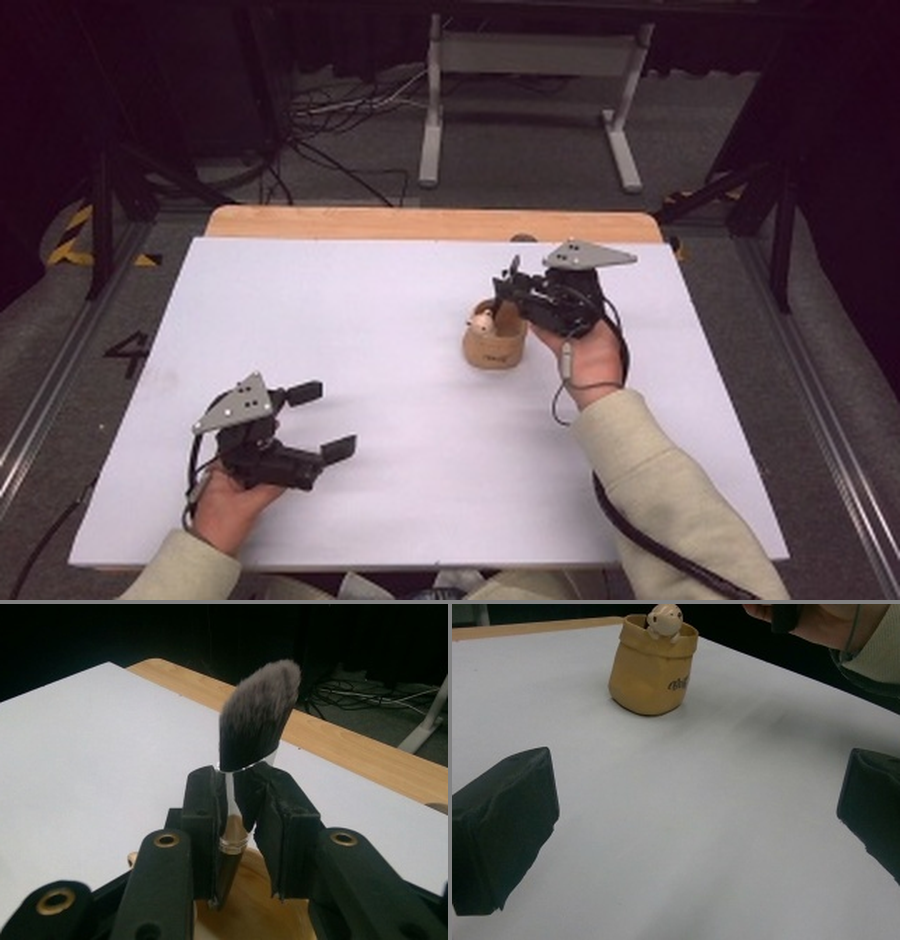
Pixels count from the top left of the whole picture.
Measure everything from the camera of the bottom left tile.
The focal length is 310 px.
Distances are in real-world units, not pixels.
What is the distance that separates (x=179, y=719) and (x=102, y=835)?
19.2 centimetres

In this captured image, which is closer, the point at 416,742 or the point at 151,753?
the point at 151,753

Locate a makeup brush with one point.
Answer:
(259, 709)

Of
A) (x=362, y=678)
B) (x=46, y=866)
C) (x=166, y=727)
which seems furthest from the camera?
(x=362, y=678)

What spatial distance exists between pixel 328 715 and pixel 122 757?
1.551 meters

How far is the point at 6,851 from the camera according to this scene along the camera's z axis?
0.253 m

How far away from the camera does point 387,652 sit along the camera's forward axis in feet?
5.674

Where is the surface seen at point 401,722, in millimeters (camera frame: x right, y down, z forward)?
(934, -263, 1646)

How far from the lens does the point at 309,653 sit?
4.869 feet

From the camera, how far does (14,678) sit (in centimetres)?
83.9

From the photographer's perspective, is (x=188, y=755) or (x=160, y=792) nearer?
(x=160, y=792)

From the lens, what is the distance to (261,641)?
141.4 centimetres

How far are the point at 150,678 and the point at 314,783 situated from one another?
0.367 m

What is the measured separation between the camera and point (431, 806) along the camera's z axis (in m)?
0.310

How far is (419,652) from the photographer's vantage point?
165.2cm

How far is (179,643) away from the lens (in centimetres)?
135.4

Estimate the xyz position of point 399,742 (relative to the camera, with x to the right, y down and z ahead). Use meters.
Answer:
(0.854, -0.147, 1.517)

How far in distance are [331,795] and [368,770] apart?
87 millimetres
